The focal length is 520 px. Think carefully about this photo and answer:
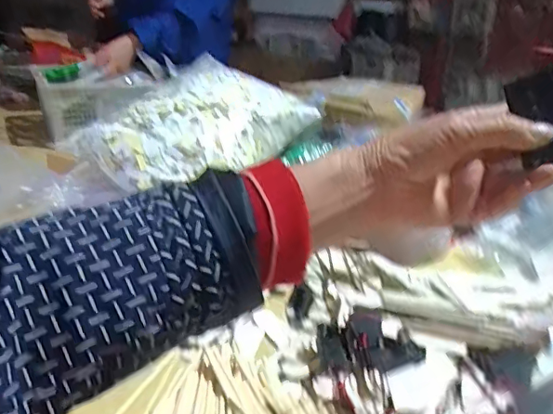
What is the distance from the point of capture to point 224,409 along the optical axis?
467 mm

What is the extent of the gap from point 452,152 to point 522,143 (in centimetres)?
4.5

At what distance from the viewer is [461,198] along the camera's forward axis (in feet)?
1.207

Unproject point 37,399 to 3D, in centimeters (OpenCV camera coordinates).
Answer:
(-11.5, 9.3, 24.5)

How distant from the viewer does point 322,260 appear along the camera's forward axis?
72.3 cm

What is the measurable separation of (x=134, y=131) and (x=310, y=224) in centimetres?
48.1

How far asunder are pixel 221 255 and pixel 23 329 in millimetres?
109

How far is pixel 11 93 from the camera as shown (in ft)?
5.039

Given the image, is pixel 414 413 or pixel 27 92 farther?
pixel 27 92

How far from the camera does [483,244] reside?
834mm

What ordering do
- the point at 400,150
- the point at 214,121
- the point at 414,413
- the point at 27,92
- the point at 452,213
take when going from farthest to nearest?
the point at 27,92 > the point at 214,121 > the point at 414,413 > the point at 452,213 > the point at 400,150

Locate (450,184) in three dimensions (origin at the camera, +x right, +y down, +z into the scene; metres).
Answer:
(0.120, -0.016, 0.368)

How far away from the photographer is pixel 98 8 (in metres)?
1.722

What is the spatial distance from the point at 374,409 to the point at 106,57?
1129 millimetres

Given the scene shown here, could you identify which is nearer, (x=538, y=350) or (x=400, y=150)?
(x=400, y=150)

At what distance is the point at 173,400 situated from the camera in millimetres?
490

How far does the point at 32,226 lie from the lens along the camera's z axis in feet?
0.898

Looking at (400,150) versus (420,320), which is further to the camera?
(420,320)

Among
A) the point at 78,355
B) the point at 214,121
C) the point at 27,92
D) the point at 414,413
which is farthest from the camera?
the point at 27,92

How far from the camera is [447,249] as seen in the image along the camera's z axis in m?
0.840

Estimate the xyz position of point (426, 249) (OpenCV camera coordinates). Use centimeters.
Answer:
(23.5, 6.7, 83.6)

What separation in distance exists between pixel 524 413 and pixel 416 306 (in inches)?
7.63

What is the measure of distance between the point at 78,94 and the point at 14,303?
1.007 meters
